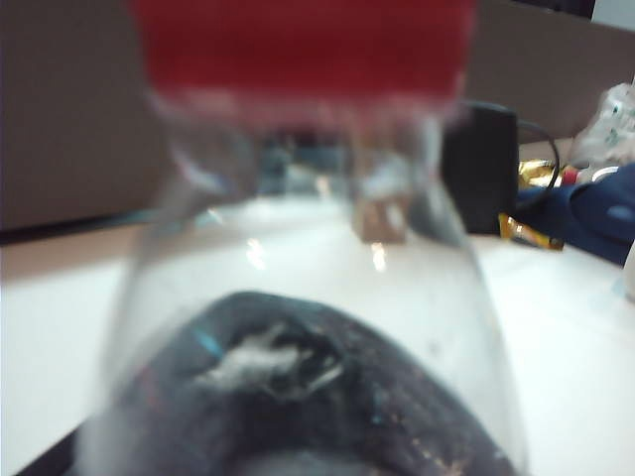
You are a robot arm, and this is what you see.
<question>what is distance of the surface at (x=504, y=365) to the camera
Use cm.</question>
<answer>35.9 cm from the camera.</answer>
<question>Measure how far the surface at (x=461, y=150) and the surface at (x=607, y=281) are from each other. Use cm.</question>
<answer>Best guess: 23.9 cm.</answer>
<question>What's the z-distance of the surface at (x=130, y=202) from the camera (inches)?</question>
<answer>The camera is 22.2 in from the surface at (x=130, y=202).</answer>
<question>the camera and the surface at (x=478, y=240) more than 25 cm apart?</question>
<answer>yes</answer>
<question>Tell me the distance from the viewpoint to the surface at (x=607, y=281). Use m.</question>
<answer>Approximately 0.518 m.</answer>
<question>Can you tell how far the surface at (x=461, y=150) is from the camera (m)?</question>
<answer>Close to 0.617 m.</answer>
